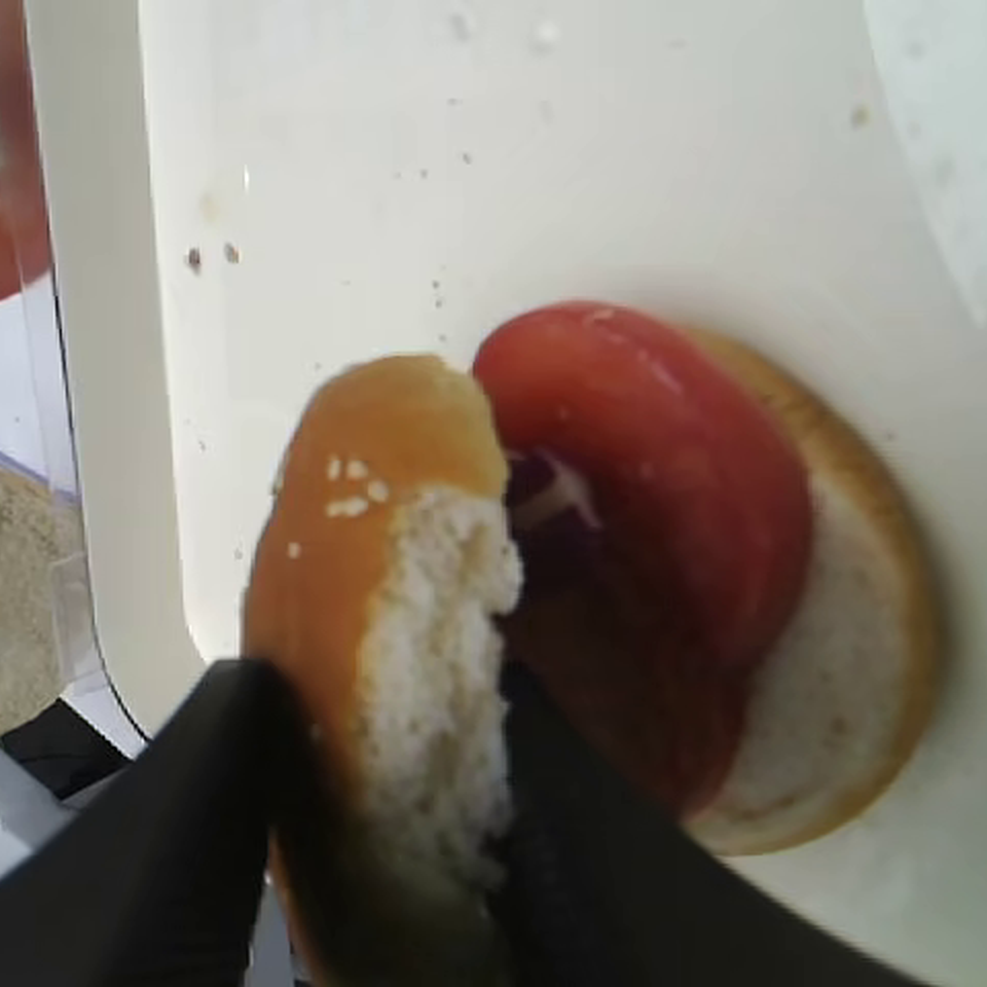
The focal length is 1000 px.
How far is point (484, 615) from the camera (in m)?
0.094
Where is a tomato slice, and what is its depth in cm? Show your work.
Pixel: (689, 595)
Edge pixels: (624, 309), (693, 806)
Apparent size = √((693 - 624)² + (806 - 309)²) = 502 px
Real size ≈ 6.8 cm
Distance = focal length · real size / apparent size = 1000 · 6.8 / 502 = 13.5 cm
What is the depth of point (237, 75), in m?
0.213
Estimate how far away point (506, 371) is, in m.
0.149
